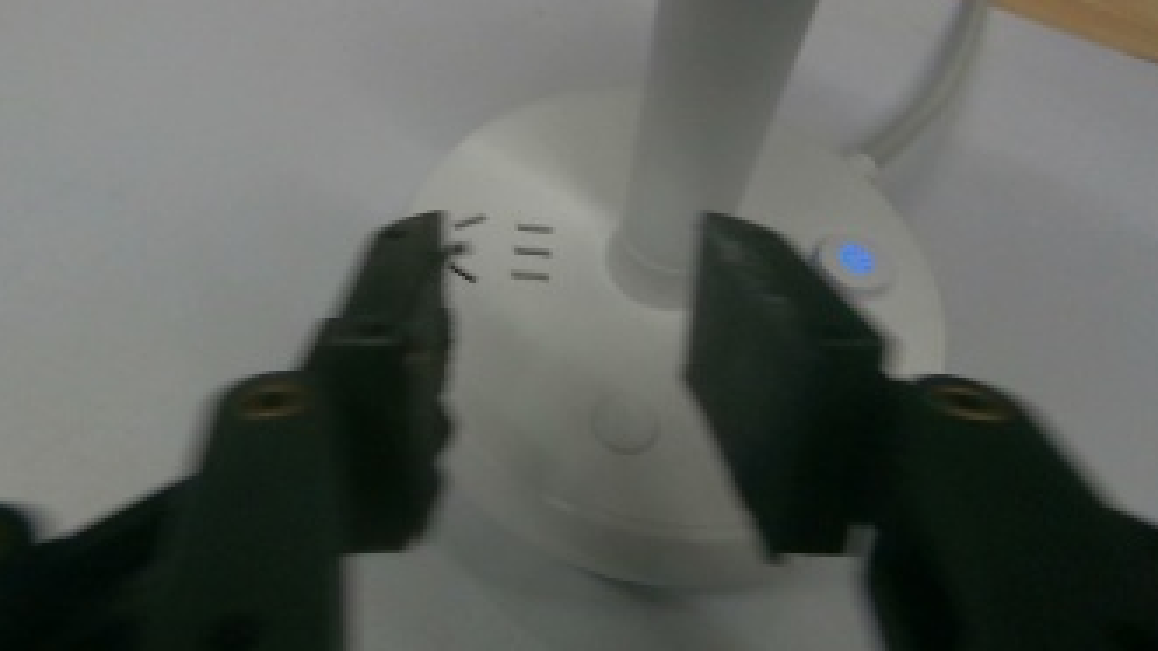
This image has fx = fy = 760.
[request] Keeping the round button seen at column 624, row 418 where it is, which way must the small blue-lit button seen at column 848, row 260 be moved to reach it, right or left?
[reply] Left
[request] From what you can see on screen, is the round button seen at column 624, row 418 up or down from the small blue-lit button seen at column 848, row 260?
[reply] Down
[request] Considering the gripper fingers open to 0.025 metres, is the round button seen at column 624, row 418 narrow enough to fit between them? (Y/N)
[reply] Y
